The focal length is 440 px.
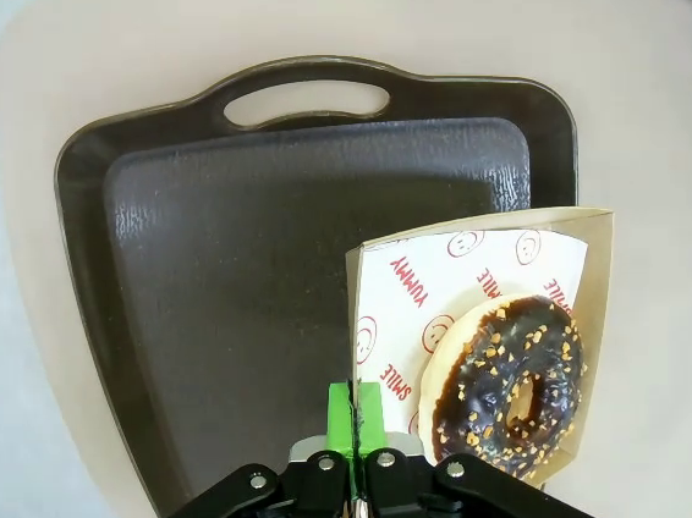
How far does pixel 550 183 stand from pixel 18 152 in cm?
32.9

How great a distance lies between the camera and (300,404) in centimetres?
26.8

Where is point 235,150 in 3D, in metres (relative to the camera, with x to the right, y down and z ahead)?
(-0.060, -0.059, 0.232)

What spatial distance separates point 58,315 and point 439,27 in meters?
0.297

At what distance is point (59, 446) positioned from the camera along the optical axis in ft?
0.904

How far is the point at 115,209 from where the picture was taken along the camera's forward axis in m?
0.235

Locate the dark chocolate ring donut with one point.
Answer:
[507, 384]

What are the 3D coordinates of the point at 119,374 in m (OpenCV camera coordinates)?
(-0.142, 0.071, 0.244)

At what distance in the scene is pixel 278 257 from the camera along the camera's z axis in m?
0.246

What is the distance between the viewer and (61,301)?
249 mm

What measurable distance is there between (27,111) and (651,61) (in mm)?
409

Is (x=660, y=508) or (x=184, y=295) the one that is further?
(x=660, y=508)

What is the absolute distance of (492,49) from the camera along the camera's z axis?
22.5cm

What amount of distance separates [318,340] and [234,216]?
8.7 centimetres

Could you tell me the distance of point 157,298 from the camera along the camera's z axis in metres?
0.248

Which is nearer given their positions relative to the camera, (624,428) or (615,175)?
(615,175)

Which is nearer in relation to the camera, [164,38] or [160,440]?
[164,38]

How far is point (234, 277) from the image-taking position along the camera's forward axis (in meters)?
0.247
